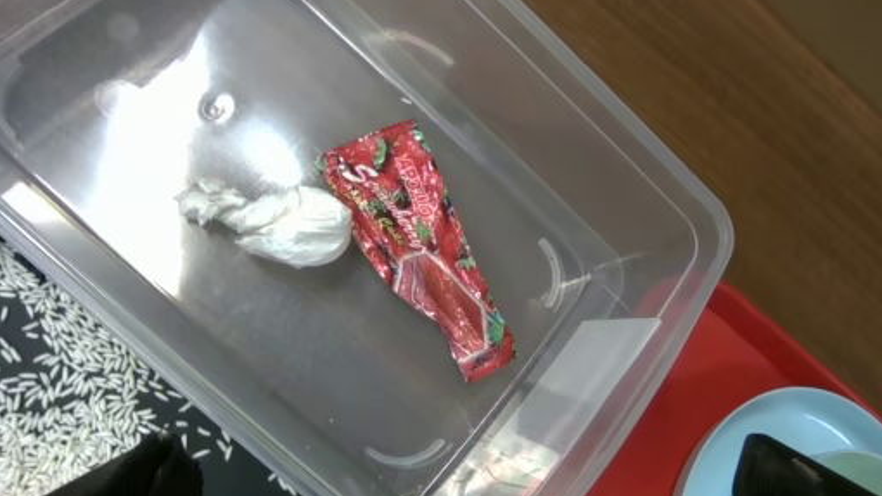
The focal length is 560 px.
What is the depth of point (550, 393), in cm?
26.3
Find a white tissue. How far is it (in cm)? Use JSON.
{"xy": [291, 223], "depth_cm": 24.5}
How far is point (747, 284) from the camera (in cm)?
35.8
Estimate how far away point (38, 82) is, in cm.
26.4
